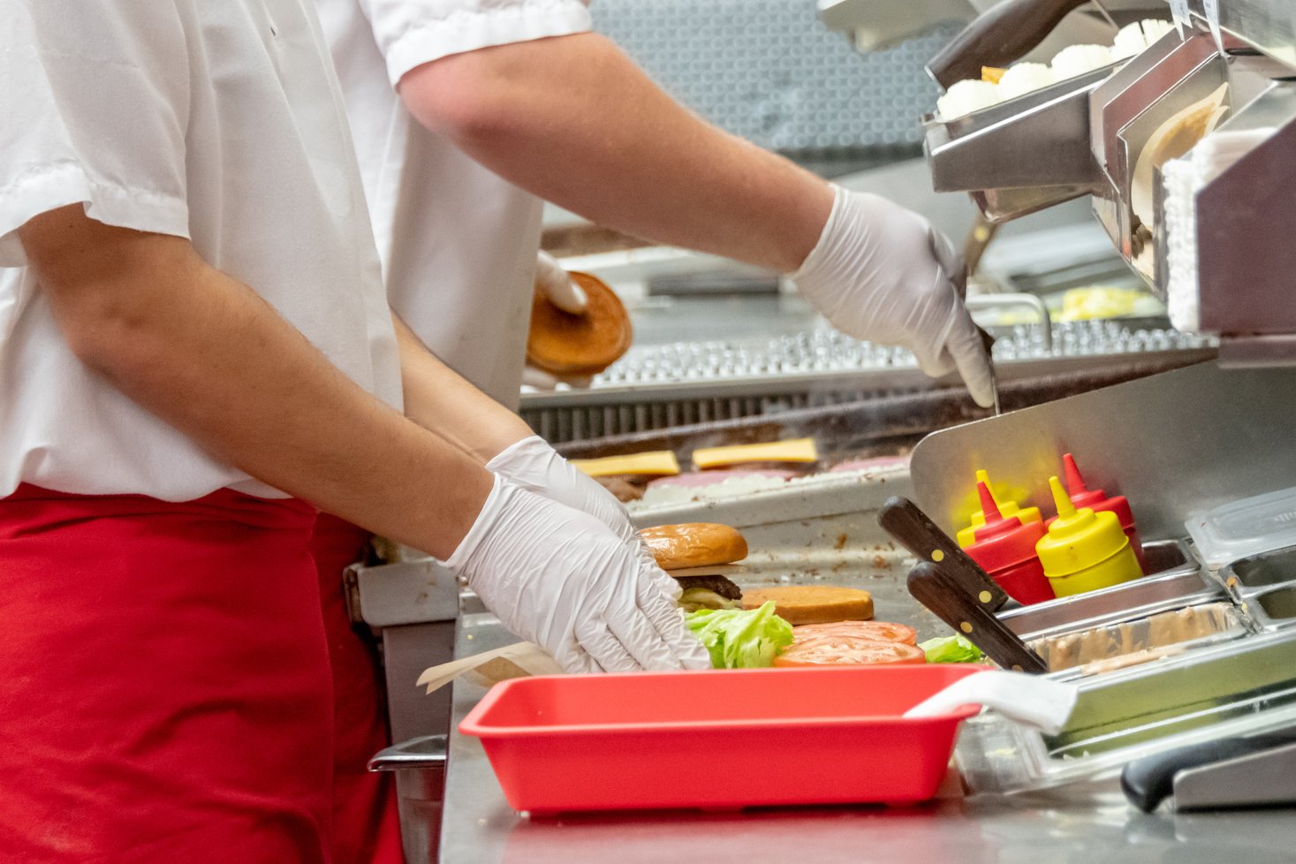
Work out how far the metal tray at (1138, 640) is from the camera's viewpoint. 139 centimetres
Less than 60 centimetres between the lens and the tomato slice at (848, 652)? Nope
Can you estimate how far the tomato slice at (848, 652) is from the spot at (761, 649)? 6 centimetres
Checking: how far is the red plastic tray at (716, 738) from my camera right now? 114 centimetres
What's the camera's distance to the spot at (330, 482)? 138 centimetres
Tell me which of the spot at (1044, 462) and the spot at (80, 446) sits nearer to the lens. The spot at (80, 446)
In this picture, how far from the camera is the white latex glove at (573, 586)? 147 centimetres
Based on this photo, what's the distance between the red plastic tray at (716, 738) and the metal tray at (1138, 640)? 38 centimetres
